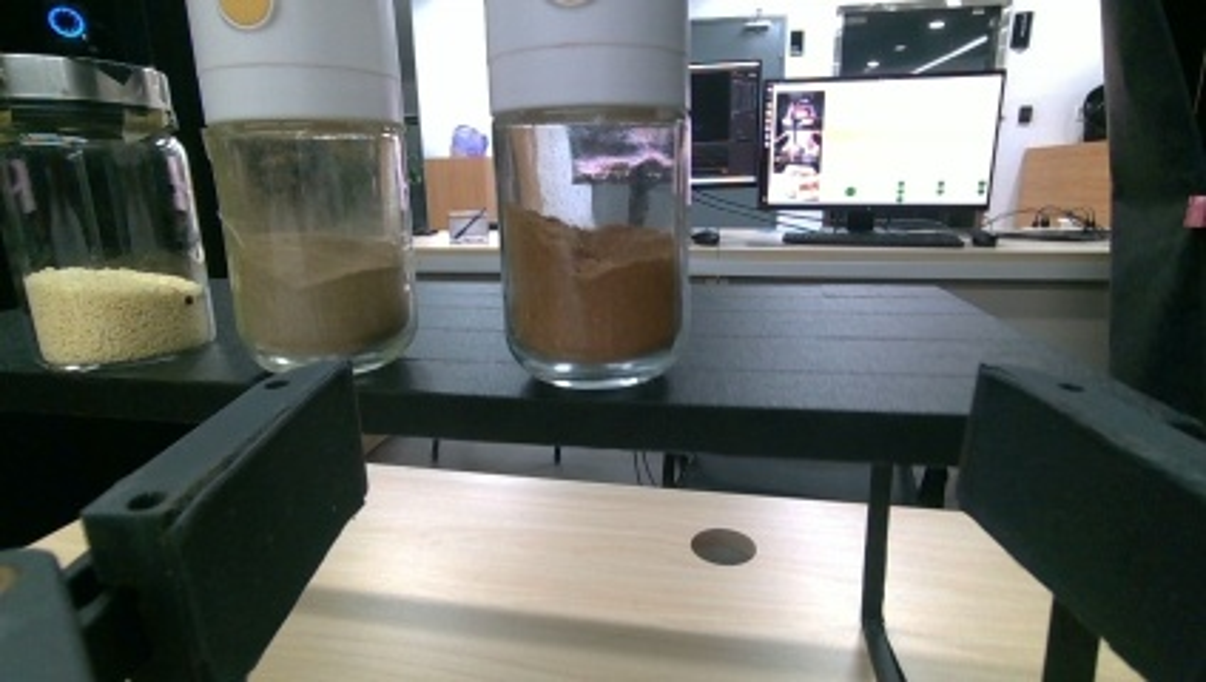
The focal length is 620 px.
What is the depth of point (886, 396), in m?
0.179
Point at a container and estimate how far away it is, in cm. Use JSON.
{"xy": [103, 234], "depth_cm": 21.2}
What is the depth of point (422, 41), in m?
4.432
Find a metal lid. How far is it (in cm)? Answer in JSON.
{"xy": [38, 78], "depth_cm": 19.7}
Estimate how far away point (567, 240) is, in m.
0.170
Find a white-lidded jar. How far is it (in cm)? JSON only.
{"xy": [300, 78], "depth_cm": 17.4}
